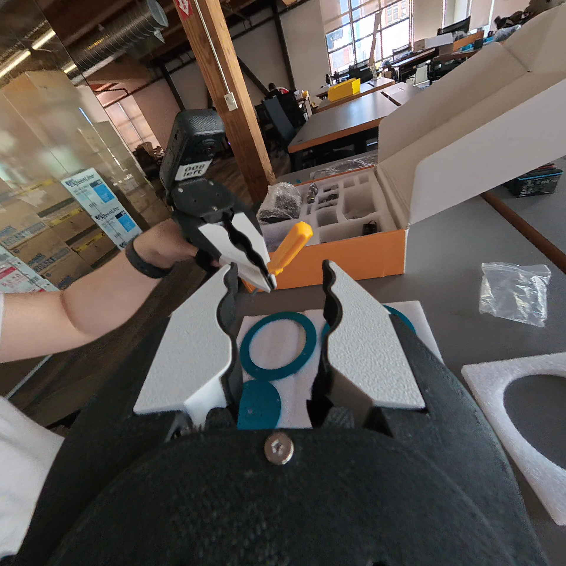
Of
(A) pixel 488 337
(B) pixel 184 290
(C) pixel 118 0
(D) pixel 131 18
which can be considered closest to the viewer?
(A) pixel 488 337

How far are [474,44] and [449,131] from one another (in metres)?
2.935

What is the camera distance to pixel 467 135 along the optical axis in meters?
0.260

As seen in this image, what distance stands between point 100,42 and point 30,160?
152.38 inches

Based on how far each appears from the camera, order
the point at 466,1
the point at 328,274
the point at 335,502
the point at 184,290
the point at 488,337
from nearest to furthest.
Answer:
the point at 335,502 < the point at 328,274 < the point at 488,337 < the point at 184,290 < the point at 466,1

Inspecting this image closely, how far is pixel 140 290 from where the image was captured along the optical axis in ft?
1.204

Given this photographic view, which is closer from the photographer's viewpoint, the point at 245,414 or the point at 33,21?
the point at 245,414

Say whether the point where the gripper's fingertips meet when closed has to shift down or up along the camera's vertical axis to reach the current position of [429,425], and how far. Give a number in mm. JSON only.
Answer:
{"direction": "down", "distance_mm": 48}

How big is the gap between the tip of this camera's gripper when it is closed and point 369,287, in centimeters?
28.1

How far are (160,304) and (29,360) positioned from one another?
41.44 inches

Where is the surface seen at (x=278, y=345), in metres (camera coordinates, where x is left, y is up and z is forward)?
(0.007, -0.093, 0.350)

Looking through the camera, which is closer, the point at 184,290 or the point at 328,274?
the point at 328,274

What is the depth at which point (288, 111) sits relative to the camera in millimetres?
2825

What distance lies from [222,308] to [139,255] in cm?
28.6

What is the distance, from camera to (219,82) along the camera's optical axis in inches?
83.99

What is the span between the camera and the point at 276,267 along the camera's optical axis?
0.749 feet

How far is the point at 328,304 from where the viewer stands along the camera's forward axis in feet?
0.340

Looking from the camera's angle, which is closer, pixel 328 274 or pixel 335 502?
pixel 335 502

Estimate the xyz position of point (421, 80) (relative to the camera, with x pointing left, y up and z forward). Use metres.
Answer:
(-2.419, 3.532, 4.132)

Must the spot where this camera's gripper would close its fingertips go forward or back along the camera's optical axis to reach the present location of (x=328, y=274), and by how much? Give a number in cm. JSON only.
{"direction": "back", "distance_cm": 3.4}

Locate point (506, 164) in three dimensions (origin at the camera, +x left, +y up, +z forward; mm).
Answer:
(-259, 137, 276)

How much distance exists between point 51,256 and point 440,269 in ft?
9.048

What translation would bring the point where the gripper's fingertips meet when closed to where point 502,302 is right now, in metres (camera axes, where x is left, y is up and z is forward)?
(-0.269, -0.036, 0.136)

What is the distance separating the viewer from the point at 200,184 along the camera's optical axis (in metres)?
0.284

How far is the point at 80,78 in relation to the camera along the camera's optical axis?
2407 mm

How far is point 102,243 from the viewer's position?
7.889ft

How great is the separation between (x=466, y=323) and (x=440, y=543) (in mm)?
325
